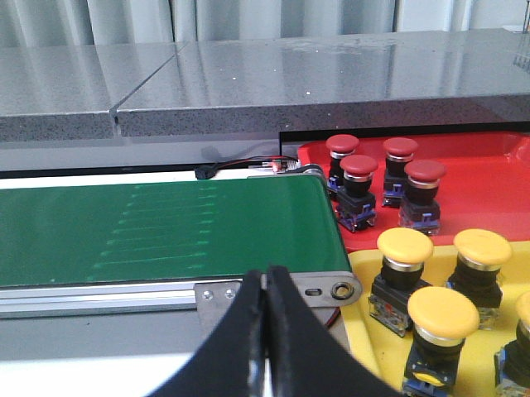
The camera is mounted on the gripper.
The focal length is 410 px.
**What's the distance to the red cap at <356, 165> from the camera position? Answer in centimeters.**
41.5cm

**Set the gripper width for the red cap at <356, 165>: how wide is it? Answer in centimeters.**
3.7cm

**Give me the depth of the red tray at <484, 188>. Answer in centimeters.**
51.3cm

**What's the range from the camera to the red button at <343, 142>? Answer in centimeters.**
46.3cm

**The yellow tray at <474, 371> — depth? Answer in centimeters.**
29.0cm

